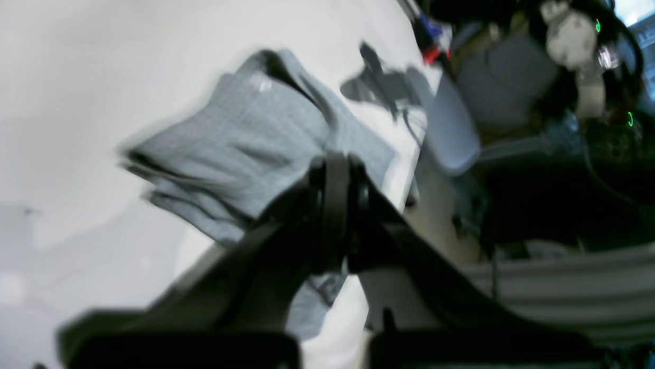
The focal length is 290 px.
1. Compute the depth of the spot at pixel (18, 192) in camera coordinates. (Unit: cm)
around 18.6 cm
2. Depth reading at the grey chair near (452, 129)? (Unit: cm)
around 118.0 cm
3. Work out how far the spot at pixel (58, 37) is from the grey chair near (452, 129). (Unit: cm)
around 120.5 cm
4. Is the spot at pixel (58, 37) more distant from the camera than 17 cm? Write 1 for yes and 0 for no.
1
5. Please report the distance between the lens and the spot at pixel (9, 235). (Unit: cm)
around 17.7 cm
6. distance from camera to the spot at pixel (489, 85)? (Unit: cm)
around 122.0 cm
